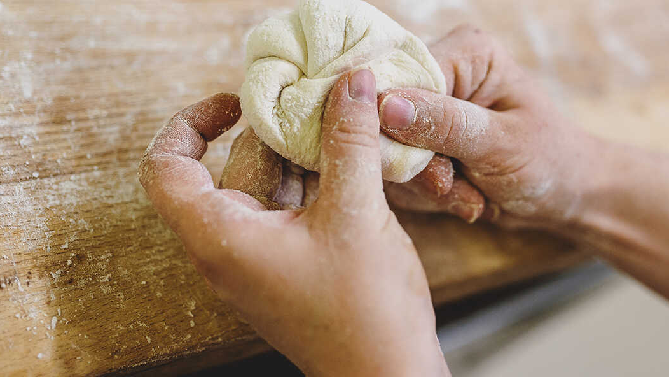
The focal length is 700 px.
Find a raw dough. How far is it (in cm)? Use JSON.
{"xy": [317, 67], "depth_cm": 32.6}
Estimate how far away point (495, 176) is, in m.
0.38
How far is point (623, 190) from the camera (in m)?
0.44
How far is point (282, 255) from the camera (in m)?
0.28
